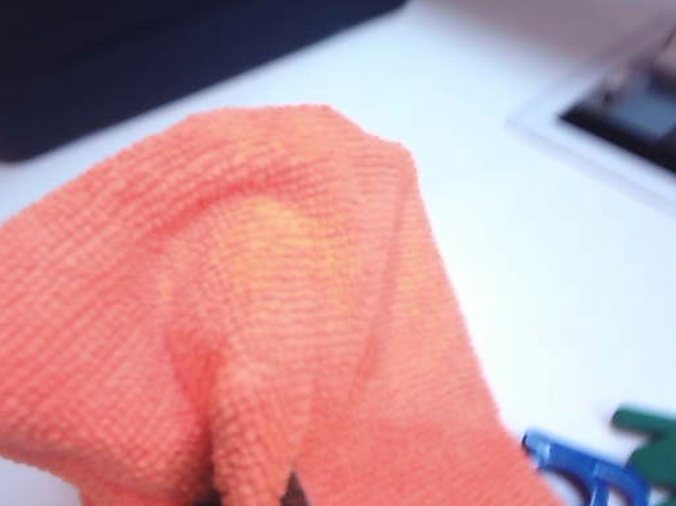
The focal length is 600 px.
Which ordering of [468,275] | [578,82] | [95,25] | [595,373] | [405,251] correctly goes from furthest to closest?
[578,82] > [95,25] > [468,275] > [595,373] > [405,251]

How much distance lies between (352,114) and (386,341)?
0.597ft

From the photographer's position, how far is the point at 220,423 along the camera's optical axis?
8.6 centimetres

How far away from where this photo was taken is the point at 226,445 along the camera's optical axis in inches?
3.34

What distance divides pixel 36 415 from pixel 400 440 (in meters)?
0.072

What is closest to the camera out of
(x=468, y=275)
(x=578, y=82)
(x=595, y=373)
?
(x=595, y=373)

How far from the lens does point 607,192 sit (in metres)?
0.234

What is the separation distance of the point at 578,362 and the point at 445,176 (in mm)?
94

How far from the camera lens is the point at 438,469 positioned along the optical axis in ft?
0.436

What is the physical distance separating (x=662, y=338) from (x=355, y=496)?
11.9 centimetres

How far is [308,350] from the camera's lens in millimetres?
94

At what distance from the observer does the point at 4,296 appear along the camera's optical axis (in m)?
0.084

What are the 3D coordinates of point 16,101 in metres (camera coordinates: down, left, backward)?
(-0.067, 0.143, -0.260)

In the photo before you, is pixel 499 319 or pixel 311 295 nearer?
pixel 311 295

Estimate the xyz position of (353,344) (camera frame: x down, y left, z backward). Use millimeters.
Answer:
(16, -3, -104)

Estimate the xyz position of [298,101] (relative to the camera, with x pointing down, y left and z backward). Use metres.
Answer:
(-0.076, 0.020, -0.296)

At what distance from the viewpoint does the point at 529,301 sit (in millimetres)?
203

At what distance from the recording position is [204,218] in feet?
0.318

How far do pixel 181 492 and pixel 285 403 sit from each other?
2.1cm

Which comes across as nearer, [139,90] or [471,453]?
[471,453]

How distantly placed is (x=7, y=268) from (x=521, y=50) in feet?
0.923

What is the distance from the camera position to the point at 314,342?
96mm

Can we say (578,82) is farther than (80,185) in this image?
Yes
